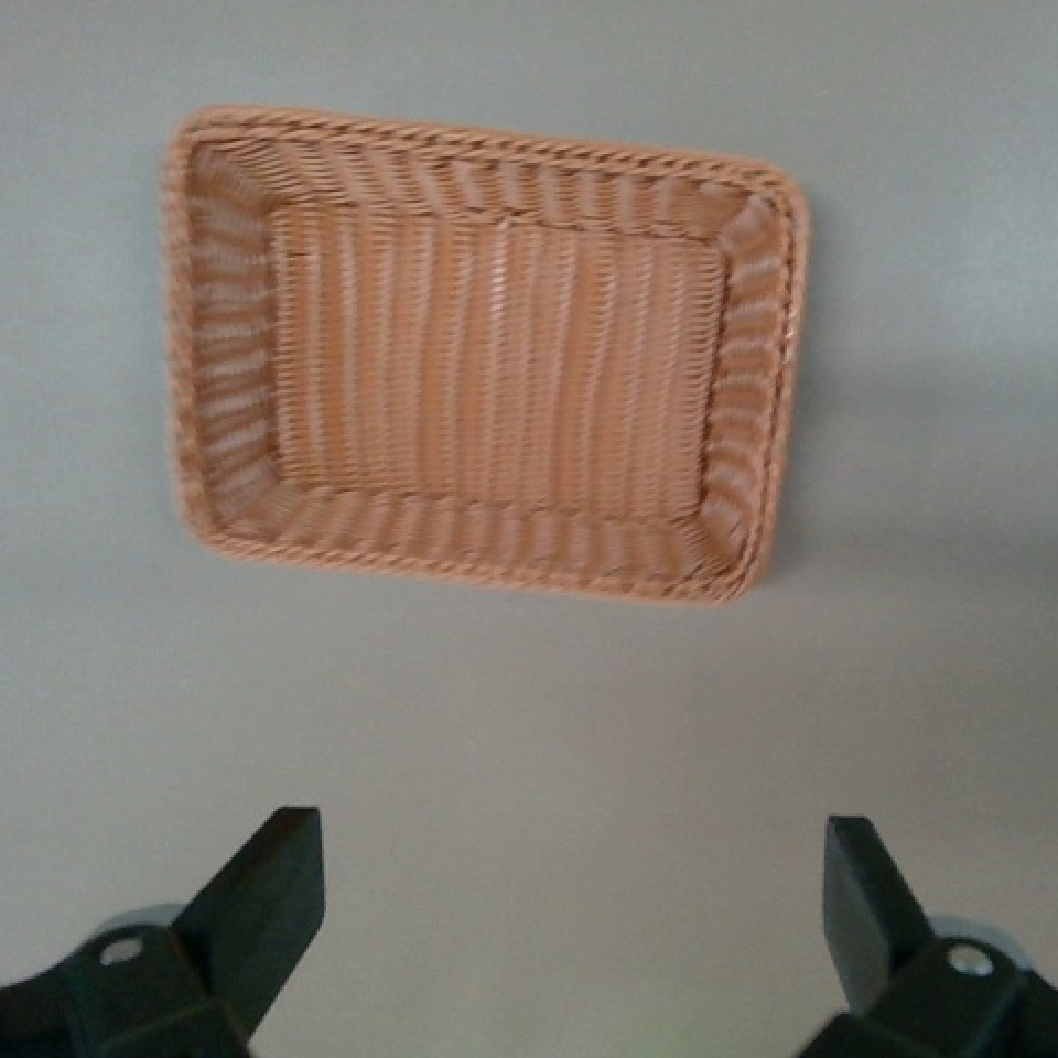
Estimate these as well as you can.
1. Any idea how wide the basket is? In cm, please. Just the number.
34.2
